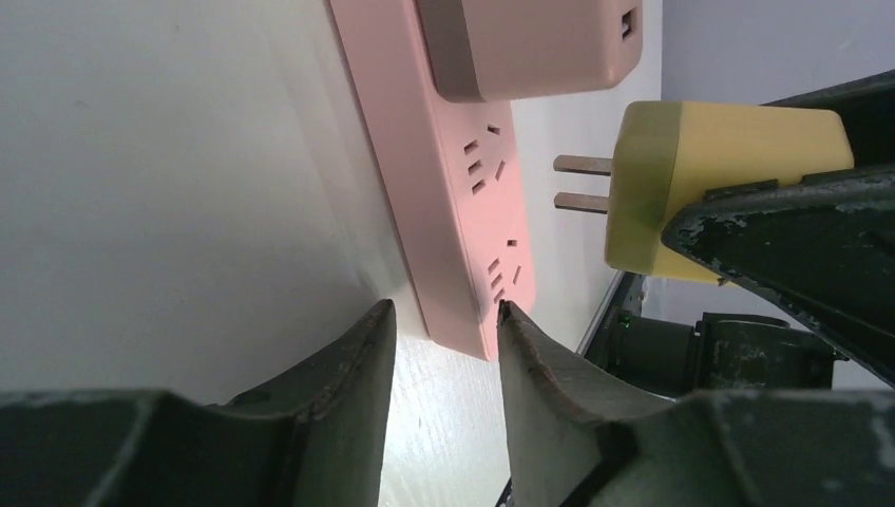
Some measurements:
If the photo were cut along a vertical line running between the pink power strip and the yellow plug, which piece would hold the yellow plug, the right or left one?
a) right
b) left
a) right
Compared with the adapter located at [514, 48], does the pink power strip have more room between it and the photo's top edge?
a) no
b) yes
b) yes
If x were measured rightward from the left edge, which of the yellow plug and the image centre would have the higher x, the centre or the object?
a) the object
b) the centre
a) the object
In a Cartesian frame with y pointing up over the image, would subtracting the y of the pink power strip from the y of the adapter give a negative or positive number?
a) negative
b) positive
b) positive
